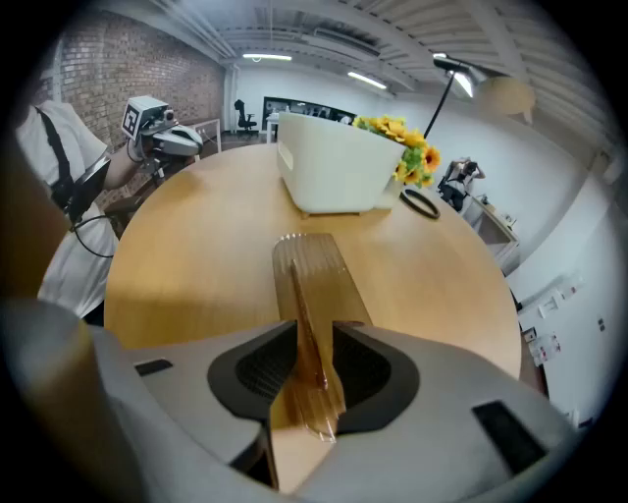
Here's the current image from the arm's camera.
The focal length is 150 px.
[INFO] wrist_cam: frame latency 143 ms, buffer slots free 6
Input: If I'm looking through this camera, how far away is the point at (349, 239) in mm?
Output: I'd say 222 millimeters.
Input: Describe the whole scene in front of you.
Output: A round wooden table holds a white bin, some yellow and orange flowers, a dark ring-shaped object and a clear brownish item near the gripper's jaws. A person in a white shirt stands to the left beside a grey device, and another person is visible further back on the right. The room has white walls, a brick wall and strip lights on the ceiling.
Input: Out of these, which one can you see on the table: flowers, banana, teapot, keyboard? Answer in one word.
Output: Flowers
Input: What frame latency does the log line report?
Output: 143 ms
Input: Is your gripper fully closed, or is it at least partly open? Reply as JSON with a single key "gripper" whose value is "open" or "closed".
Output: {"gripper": "open"}
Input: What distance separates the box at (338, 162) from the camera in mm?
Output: 161 millimeters.
